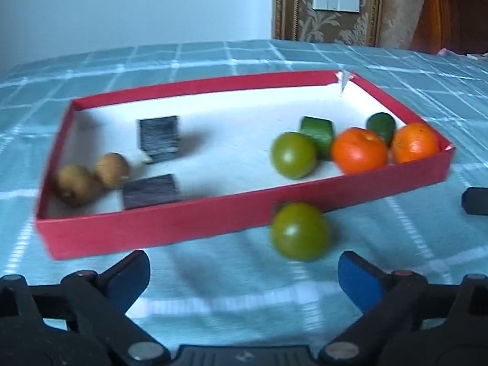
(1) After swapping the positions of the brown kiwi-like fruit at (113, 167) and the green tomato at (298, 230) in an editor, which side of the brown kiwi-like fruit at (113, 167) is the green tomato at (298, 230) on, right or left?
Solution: Left.
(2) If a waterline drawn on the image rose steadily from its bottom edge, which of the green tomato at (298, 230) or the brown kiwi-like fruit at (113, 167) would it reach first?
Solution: The green tomato.
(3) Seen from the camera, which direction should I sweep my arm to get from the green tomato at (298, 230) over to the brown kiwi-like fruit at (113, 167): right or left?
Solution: Left.
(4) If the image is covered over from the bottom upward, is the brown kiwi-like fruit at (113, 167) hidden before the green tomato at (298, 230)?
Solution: No.
